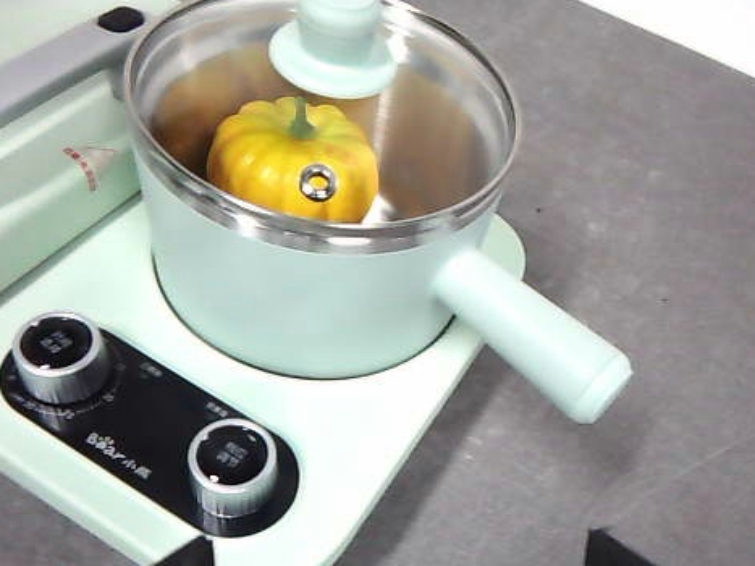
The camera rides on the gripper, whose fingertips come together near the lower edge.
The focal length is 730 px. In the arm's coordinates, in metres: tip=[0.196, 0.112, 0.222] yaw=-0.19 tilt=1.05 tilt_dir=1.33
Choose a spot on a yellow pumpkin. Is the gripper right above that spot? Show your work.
Yellow pumpkin: pixel (291, 159)
Going straight down, the gripper lands: below the picture
Gap right in the picture ~ -0.042 m
Gap up in the picture ~ 0.230 m
Picture right, in the arm's axes = (cos(yaw), sin(yaw)) = (cos(-0.19), sin(-0.19)) = (0.982, -0.189)
Picture up, in the arm's axes = (-sin(yaw), cos(yaw)) = (0.189, 0.982)
Move = gap right * picture right + gap up * picture up = -0.042 * (0.982, -0.189) + 0.230 * (0.189, 0.982) = (0.002, 0.234) m
Goal = tip + move = (0.196, 0.112) + (0.002, 0.234) = (0.198, 0.346) m
Distance to move = sqrt(0.002**2 + 0.234**2) = 0.234 m
Lined up (within 0.02 m)? 0.234 >= 0.02, so no
